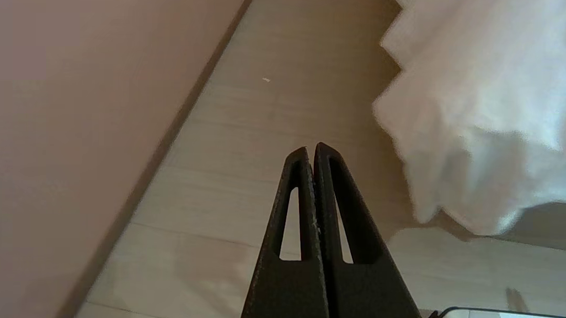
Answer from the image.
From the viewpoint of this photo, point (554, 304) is 72.2 cm away.
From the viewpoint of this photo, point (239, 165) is 95.6 cm away.
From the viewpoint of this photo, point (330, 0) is 170.0 cm away.
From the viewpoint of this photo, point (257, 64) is 130.0 cm away.
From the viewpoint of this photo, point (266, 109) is 112.8 cm away.
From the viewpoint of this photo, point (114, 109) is 71.9 cm away.
